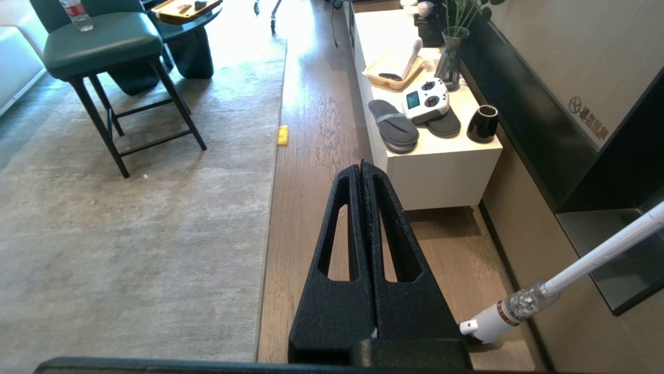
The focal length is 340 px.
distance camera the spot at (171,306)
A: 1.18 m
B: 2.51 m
A
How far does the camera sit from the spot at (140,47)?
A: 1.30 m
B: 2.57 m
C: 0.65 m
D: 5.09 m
A
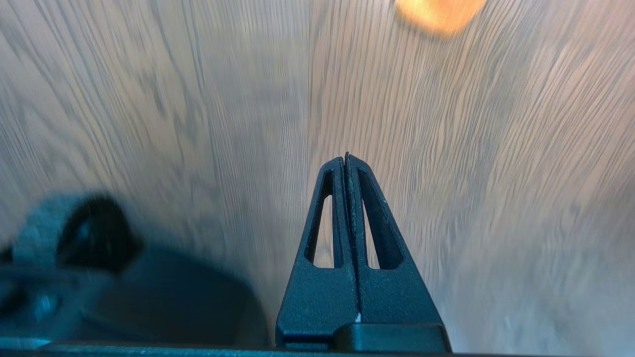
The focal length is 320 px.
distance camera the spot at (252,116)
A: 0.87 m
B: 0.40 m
B
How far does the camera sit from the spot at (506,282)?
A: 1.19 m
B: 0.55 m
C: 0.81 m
B
